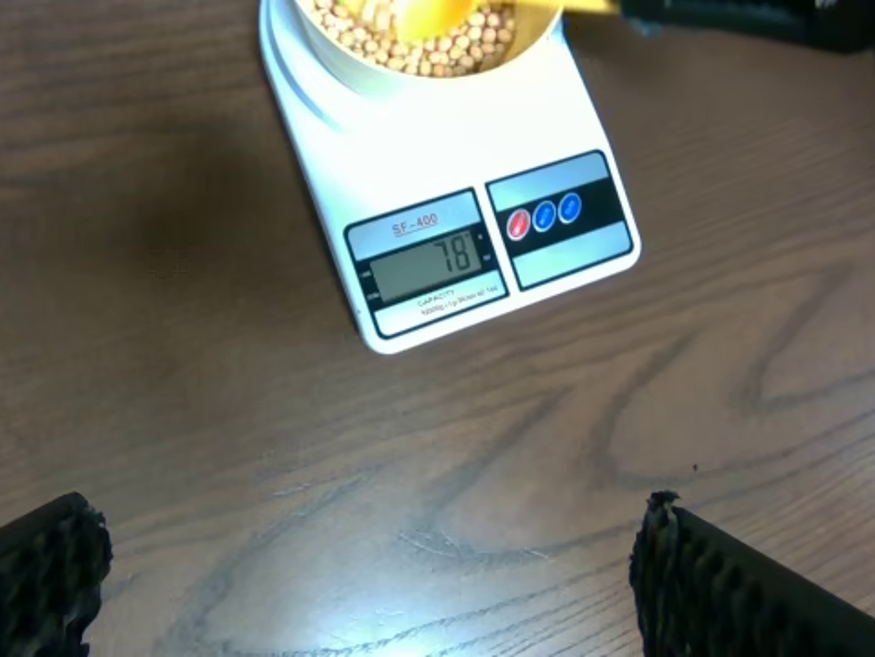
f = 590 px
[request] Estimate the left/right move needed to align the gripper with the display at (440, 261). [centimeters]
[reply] That's 2.9 centimeters to the right.
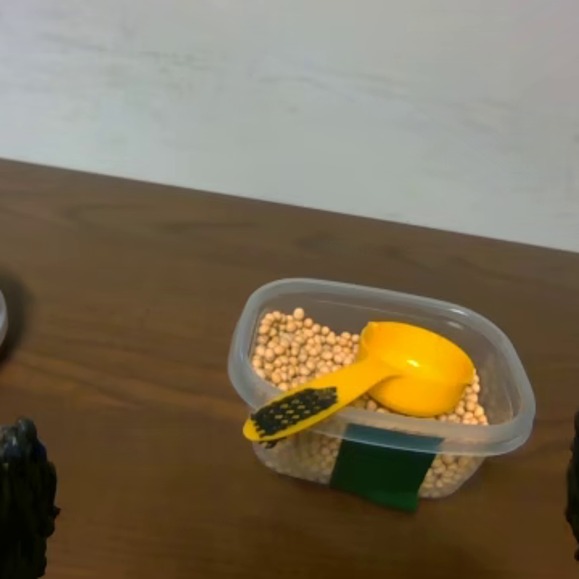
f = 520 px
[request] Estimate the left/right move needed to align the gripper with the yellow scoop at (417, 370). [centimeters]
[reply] That's 6.4 centimeters to the right.
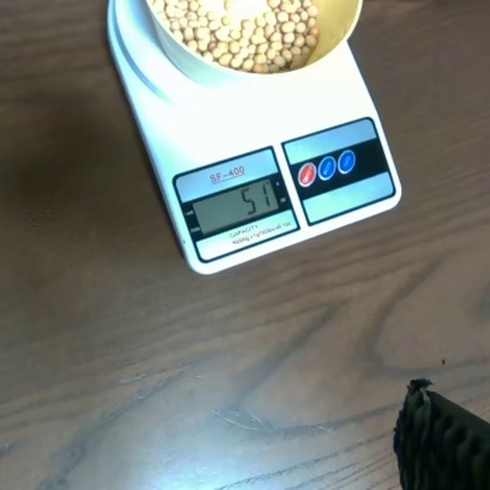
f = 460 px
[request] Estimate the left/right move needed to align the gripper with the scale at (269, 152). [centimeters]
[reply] That's 4.3 centimeters to the right.
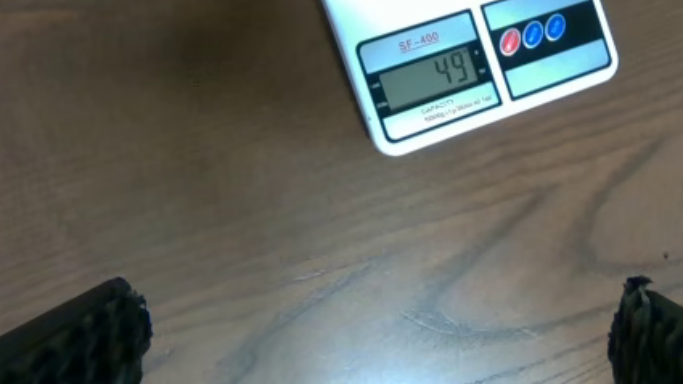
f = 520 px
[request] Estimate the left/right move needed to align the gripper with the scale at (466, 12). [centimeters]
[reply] That's 4.3 centimeters to the right.
